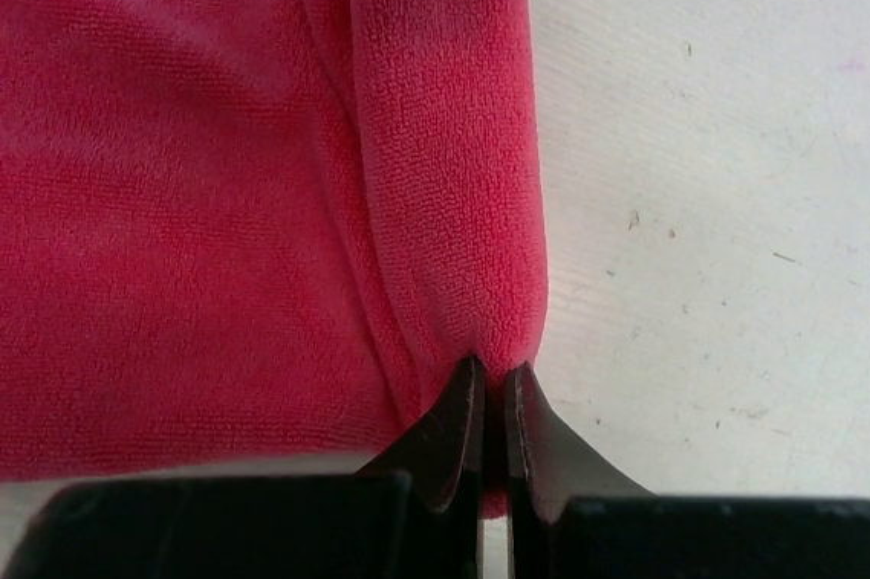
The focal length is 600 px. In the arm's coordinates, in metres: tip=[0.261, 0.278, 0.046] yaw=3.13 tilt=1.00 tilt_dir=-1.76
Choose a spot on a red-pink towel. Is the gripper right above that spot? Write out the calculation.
Red-pink towel: at (269, 181)
Going straight down, the gripper lands at: (466, 374)
Gap right in the image ≈ -0.058 m
Gap up in the image ≈ 0.052 m
Image right, in the arm's axes = (cos(yaw), sin(yaw)) = (cos(3.13), sin(3.13)) = (-1.000, 0.012)
Image up, in the arm's axes = (-sin(yaw), cos(yaw)) = (-0.012, -1.000)
Move = gap right × image right + gap up × image up = -0.058 × (-1.000, 0.012) + 0.052 × (-0.012, -1.000) = (0.057, -0.053) m
Target = tip + move = (0.261, 0.278) + (0.057, -0.053) = (0.318, 0.225) m
Distance to move = √(0.057² + (-0.053)²) = 0.078 m
Lined up (within 0.02 m)? 0.078 ≥ 0.02, so no
